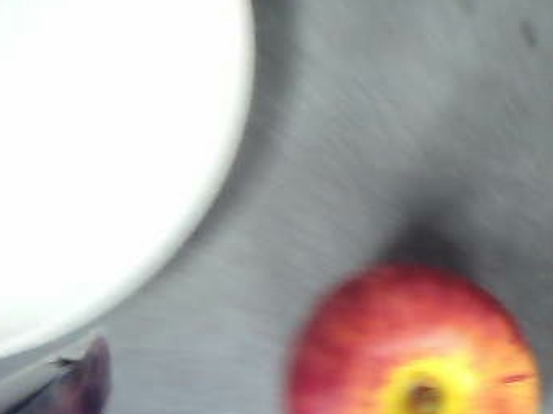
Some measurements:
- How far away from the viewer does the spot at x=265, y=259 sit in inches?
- 9.9 inches.
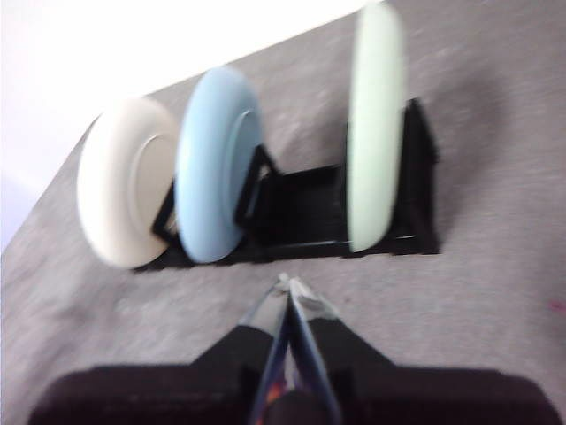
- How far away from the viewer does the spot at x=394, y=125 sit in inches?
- 10.2 inches.
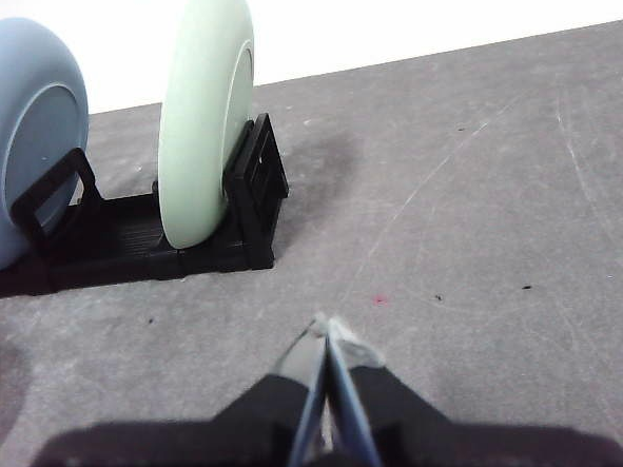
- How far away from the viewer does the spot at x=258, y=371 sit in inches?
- 11.0 inches.
